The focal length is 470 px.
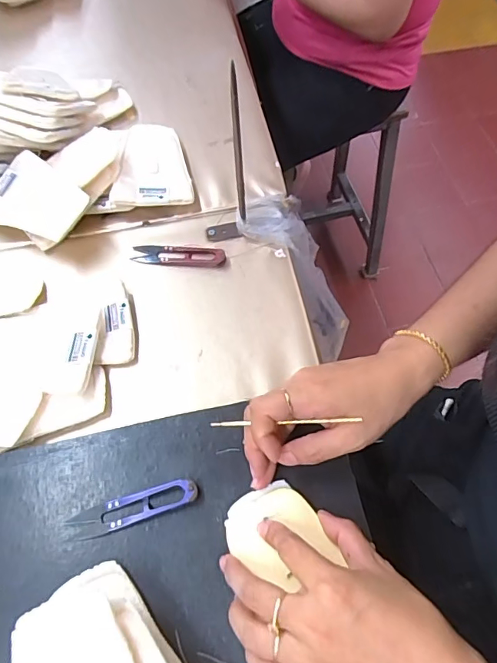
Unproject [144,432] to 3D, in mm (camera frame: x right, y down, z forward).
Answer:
(-85, 83, 380)

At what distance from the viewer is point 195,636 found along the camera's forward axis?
30.9 cm

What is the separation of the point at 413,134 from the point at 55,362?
1584 mm

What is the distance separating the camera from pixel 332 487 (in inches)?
14.33

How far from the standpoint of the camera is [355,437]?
0.318 meters

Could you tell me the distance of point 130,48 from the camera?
689 mm

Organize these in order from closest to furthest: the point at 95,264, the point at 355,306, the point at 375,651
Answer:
the point at 375,651 → the point at 95,264 → the point at 355,306

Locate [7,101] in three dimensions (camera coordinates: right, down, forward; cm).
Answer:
(-27.8, -26.5, 54.0)

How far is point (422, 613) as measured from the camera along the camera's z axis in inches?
10.19

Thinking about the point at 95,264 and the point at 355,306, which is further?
the point at 355,306

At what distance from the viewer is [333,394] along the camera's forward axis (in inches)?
12.39

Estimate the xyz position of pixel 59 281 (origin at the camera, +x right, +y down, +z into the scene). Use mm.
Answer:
(-197, -52, 485)

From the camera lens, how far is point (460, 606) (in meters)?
0.347

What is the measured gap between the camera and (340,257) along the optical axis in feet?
4.492

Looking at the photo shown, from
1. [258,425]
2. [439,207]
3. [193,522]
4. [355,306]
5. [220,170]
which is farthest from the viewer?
[439,207]

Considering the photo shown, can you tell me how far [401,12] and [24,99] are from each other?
53.7 cm

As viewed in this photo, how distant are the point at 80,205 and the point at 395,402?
0.364m

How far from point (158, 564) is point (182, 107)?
0.558 m

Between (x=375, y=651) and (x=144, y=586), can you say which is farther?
(x=144, y=586)

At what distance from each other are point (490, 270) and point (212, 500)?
28.1cm

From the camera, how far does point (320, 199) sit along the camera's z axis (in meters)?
1.484

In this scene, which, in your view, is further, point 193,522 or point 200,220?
point 200,220

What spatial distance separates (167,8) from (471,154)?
1.260 metres
